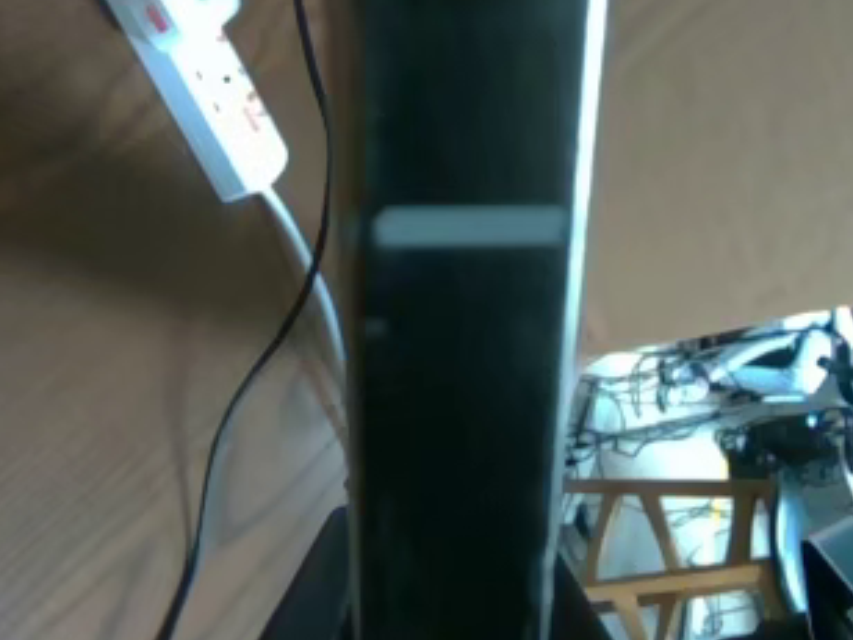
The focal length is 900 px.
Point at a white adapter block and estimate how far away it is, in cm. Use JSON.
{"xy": [173, 4], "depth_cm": 50.8}
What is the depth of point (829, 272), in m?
0.911
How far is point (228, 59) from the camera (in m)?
0.581
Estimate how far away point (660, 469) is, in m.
3.126
